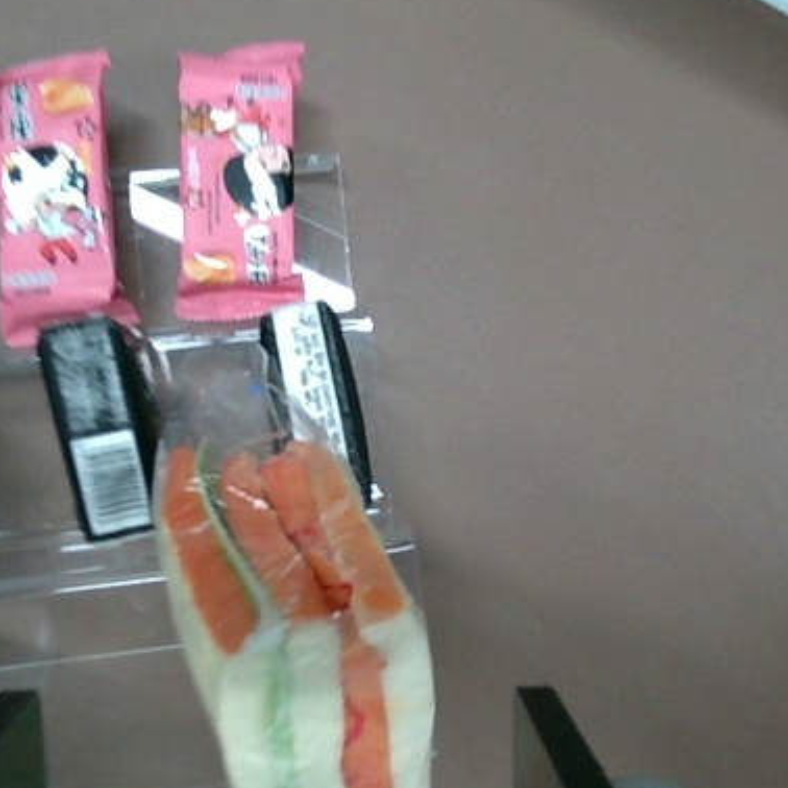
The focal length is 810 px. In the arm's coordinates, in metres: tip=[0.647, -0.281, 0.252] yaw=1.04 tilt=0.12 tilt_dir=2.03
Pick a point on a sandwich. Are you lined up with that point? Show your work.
Sandwich: at (297, 672)
Going straight down, the gripper lands at: (286, 683)
Gap right in the picture ~ 0.003 m
Gap up in the picture ~ 0.002 m
Picture right, in the arm's axes = (cos(yaw), sin(yaw)) = (cos(1.04), sin(1.04)) = (0.506, 0.862)
Picture up, in the arm's axes = (-sin(yaw), cos(yaw)) = (-0.862, 0.506)
Move = gap right * picture right + gap up * picture up = 0.003 * (0.506, 0.862) + 0.002 * (-0.862, 0.506) = (0.000, 0.004) m
New position = tip + move = (0.647, -0.281) + (0.000, 0.004) = (0.647, -0.277) m
Length of the move = sqrt(0.000**2 + 0.004**2) = 0.004 m
Lined up (within 0.02 m)? 0.004 < 0.02, so yes
